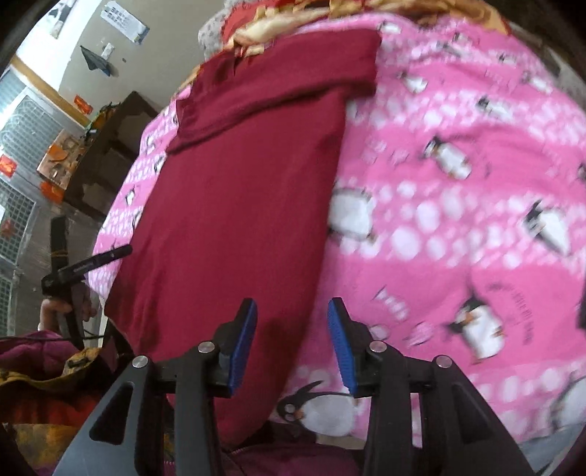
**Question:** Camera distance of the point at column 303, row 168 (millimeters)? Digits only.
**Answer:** 169

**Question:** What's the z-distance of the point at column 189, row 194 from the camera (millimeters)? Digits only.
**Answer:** 271

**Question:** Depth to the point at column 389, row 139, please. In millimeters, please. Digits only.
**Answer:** 177

